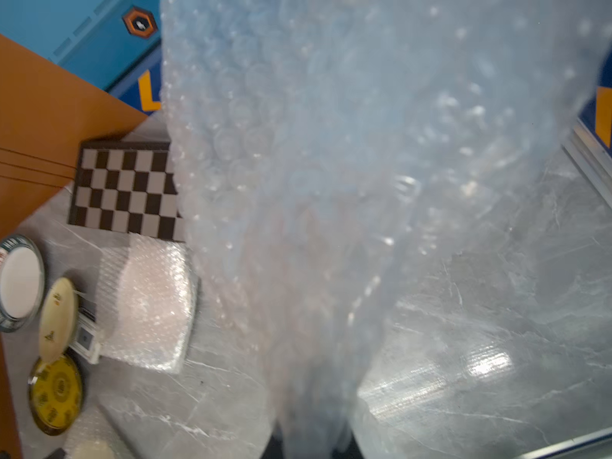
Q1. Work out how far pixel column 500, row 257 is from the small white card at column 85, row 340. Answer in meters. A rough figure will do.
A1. 0.73

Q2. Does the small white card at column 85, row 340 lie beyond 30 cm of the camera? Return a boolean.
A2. true

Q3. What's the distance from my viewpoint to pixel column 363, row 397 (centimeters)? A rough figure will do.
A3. 37

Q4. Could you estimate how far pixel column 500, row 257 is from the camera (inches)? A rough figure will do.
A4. 13

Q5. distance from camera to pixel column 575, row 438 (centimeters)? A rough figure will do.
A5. 29

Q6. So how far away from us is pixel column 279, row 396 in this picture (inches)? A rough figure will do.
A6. 5

